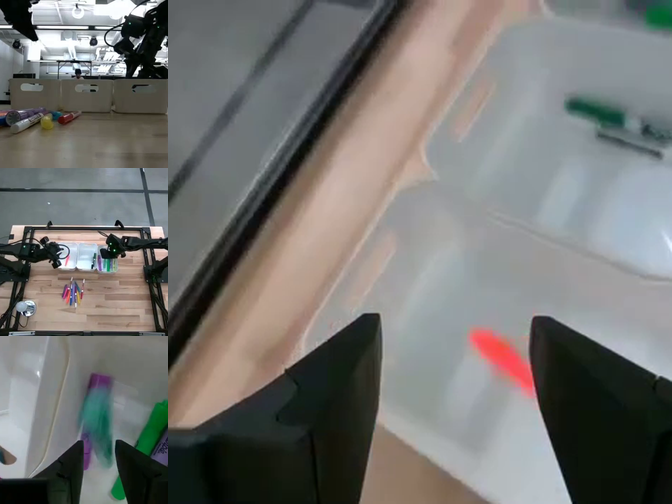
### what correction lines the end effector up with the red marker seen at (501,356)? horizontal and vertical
4.2 centimeters to the right, then 10.8 centimeters down

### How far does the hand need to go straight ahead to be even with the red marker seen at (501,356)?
Around 16.7 centimeters

